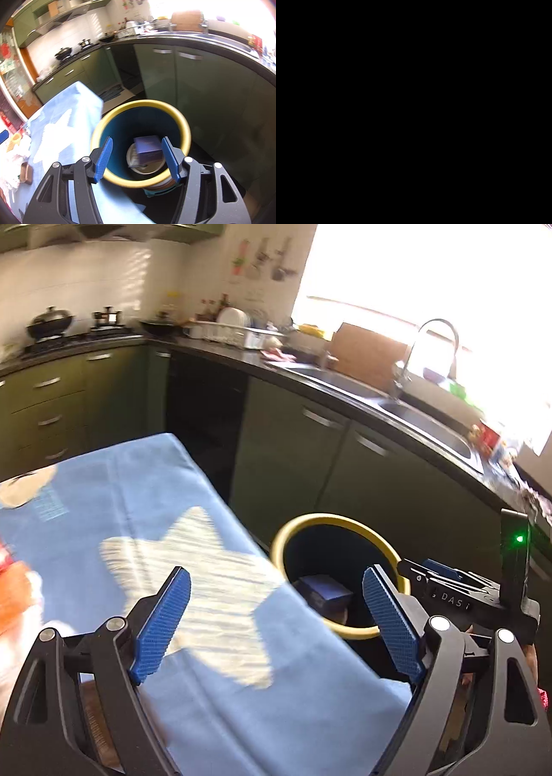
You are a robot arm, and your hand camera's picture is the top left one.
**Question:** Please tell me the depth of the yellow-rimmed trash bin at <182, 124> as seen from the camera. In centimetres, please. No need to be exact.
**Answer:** 22

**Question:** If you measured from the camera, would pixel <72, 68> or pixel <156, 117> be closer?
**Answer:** pixel <156, 117>

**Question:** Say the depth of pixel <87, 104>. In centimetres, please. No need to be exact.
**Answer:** 37

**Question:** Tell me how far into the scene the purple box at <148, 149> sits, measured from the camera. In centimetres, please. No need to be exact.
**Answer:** 30

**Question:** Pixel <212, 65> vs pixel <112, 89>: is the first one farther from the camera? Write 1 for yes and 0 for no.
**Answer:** 0

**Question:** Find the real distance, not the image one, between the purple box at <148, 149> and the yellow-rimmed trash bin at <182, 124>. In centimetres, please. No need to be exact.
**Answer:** 13

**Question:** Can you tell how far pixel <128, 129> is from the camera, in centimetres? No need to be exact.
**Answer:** 35

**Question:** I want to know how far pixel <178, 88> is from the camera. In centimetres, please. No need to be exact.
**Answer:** 59

